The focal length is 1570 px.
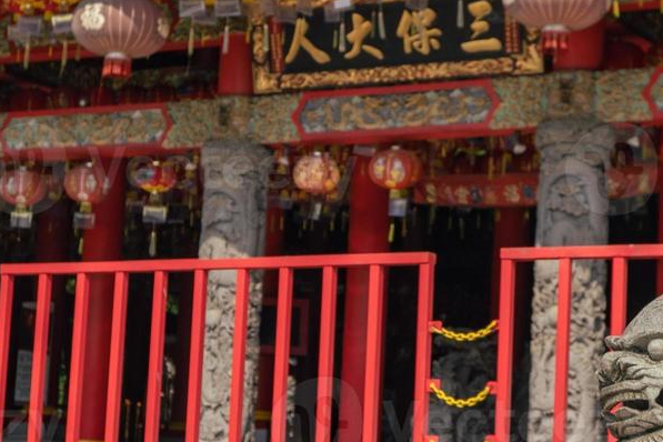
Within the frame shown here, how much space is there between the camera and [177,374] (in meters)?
17.6

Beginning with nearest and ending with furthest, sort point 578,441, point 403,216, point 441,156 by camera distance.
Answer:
point 578,441 → point 403,216 → point 441,156

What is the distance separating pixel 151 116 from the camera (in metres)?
10.9

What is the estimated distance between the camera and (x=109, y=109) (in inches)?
440

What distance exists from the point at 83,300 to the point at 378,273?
1.08 m

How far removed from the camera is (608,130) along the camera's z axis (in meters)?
9.31

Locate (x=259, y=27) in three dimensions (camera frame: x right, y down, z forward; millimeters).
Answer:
(-470, -1267, 10303)

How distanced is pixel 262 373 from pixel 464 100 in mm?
6688

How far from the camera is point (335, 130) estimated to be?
399 inches

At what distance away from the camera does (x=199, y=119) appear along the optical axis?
1069 centimetres

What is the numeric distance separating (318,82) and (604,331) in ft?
8.07

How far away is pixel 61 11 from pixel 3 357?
5.68 m

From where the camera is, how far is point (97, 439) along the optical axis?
42.3 ft

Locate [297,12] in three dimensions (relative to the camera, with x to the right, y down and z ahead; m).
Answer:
(-0.21, -1.31, 9.88)

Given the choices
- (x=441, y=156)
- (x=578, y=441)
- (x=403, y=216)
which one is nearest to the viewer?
(x=578, y=441)

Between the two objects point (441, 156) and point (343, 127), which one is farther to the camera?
point (441, 156)

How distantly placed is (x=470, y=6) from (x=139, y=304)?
876 cm

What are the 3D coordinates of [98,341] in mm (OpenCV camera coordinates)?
(-1884, 974, 12837)

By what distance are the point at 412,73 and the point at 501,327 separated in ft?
18.5

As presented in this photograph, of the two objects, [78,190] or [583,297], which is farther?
[78,190]

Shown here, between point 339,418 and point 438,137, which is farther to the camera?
point 339,418

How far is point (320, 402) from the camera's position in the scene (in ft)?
14.8

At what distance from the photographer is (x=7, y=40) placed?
11085 millimetres
